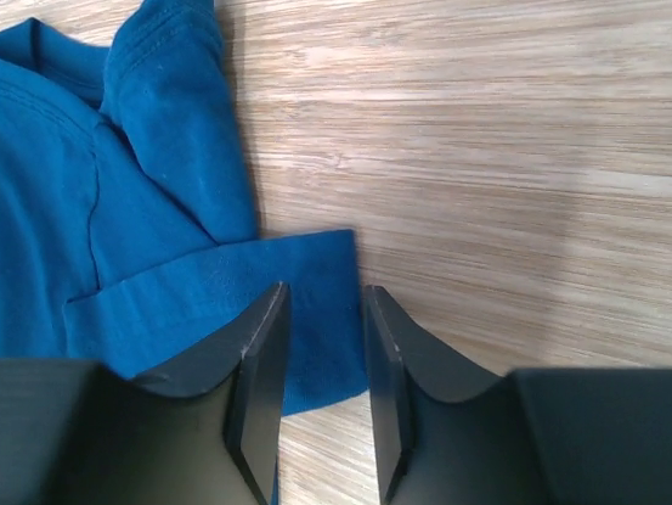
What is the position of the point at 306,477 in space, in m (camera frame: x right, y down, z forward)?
(-0.011, 0.083, 0.177)

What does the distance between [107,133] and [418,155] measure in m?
0.127

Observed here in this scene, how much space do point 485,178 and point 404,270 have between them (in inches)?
1.44

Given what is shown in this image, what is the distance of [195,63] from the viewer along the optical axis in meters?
0.155

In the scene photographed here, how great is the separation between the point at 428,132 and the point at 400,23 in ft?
0.108

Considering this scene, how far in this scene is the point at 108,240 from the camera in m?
0.204

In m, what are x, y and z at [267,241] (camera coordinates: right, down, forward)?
(-0.023, -0.004, 0.161)

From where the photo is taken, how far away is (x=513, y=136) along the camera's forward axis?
12.4cm

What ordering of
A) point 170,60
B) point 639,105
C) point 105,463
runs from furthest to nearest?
point 170,60, point 639,105, point 105,463

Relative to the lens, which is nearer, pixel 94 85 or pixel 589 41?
pixel 589 41

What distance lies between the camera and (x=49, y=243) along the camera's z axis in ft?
0.741

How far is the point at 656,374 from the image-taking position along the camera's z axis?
0.035 meters

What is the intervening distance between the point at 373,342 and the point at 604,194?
66 millimetres

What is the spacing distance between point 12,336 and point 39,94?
0.119 meters

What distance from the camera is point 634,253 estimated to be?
0.112 meters

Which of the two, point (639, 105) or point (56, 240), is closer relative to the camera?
point (639, 105)

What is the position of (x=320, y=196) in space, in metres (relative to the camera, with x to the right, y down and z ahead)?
(-0.005, -0.019, 0.159)

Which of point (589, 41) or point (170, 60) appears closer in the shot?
point (589, 41)

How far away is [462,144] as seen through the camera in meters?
0.131

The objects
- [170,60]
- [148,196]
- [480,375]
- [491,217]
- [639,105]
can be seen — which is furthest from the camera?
[148,196]

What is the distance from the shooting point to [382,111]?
0.143m

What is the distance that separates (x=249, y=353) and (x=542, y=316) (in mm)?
79

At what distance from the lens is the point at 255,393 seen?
8.4 cm
